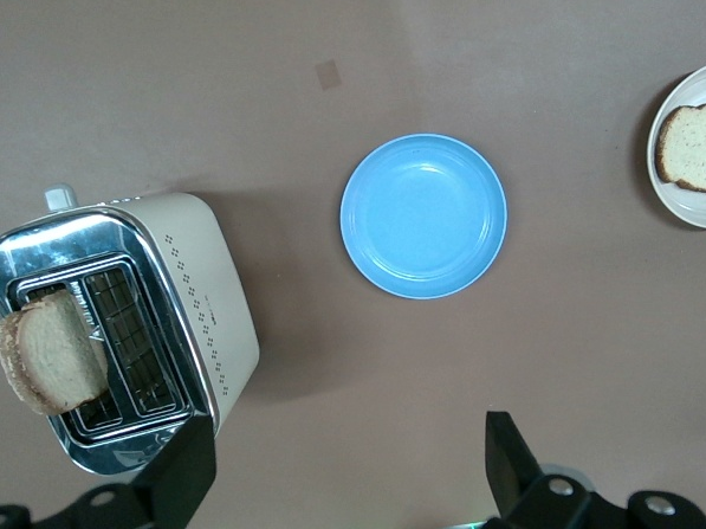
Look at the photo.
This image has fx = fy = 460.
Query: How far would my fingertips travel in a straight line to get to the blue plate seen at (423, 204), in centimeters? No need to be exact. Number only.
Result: 42
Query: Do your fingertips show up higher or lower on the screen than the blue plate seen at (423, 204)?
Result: Lower
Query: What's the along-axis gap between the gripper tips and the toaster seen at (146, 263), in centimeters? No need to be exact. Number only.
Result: 23
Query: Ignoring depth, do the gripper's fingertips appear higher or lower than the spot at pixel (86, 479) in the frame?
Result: Higher
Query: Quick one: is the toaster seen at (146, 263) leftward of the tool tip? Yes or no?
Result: Yes
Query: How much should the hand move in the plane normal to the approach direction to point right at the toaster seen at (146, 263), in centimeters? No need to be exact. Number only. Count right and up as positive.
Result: [-19, 3]
